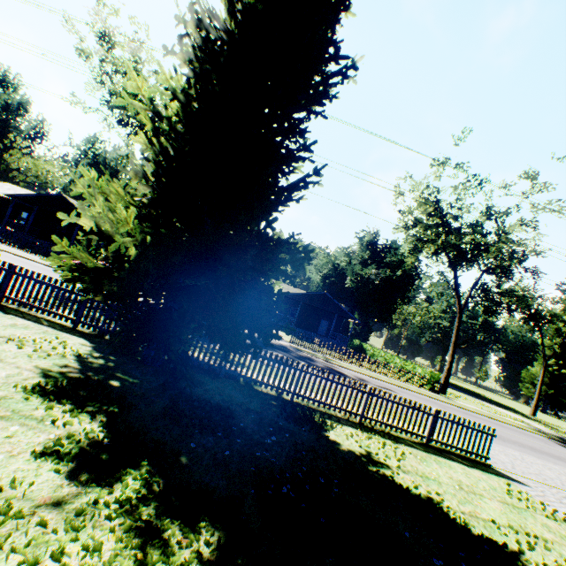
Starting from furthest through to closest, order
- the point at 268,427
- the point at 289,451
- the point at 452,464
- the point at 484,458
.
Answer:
the point at 484,458, the point at 452,464, the point at 268,427, the point at 289,451

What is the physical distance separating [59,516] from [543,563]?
7.91 meters

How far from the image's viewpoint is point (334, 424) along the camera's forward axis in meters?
8.77

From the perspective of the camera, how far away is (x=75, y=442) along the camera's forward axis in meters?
4.14

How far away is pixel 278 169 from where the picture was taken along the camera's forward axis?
333 inches

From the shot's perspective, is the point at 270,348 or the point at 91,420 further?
the point at 270,348

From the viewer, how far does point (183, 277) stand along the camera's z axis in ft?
22.0

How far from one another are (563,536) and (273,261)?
9.42 m

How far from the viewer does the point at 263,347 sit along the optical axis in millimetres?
18656

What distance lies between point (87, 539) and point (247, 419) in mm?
4267

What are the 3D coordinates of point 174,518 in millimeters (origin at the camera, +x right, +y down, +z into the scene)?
(-1318, 2868, 3443)

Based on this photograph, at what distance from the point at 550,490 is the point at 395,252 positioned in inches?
1888

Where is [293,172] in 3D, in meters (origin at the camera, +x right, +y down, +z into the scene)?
(0.33, -3.53, 9.08)

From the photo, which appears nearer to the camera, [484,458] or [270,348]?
[484,458]

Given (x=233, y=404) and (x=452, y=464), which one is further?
(x=452, y=464)

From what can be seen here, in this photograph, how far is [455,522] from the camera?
5594mm

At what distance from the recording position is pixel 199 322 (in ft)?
27.2

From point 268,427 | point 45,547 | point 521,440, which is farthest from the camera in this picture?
point 521,440

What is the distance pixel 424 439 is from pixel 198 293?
9260 millimetres

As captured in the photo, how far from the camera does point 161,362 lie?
8.45 metres

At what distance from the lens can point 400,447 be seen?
8695 mm

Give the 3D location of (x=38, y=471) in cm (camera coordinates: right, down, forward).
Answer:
(-297, 229, 344)

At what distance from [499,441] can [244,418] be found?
1535 cm
